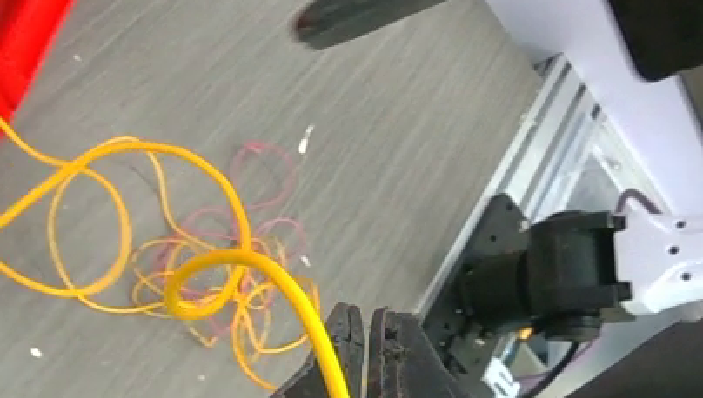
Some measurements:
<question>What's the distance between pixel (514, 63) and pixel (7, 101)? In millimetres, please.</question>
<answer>493 mm</answer>
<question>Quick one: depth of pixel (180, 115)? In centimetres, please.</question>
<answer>49.2 cm</answer>
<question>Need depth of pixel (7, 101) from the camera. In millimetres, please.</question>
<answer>385 mm</answer>
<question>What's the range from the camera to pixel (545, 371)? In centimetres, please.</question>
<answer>65.5 cm</answer>
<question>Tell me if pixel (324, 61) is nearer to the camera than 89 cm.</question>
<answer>yes</answer>
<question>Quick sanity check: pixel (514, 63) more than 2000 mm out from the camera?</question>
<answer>no</answer>
